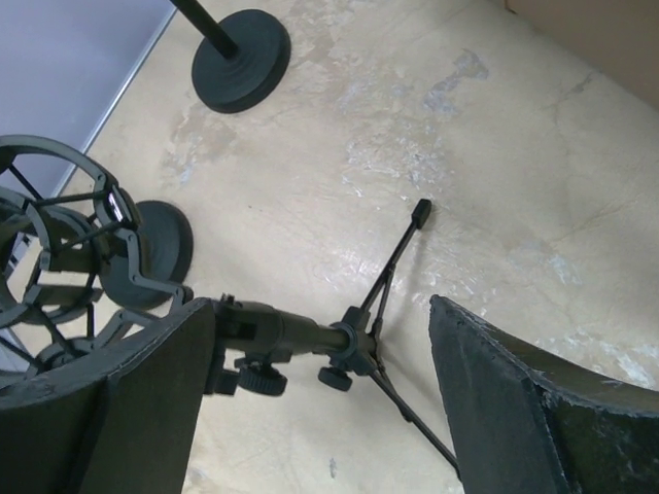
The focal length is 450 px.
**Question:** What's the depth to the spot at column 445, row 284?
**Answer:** I'd say 32.1cm.

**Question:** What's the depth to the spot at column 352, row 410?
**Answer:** I'd say 32.4cm.

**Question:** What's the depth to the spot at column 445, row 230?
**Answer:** I'd say 33.1cm.

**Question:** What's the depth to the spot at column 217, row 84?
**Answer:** I'd say 43.8cm.

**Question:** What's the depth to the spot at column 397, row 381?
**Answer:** I'd say 31.7cm.

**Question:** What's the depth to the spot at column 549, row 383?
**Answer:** I'd say 7.7cm.

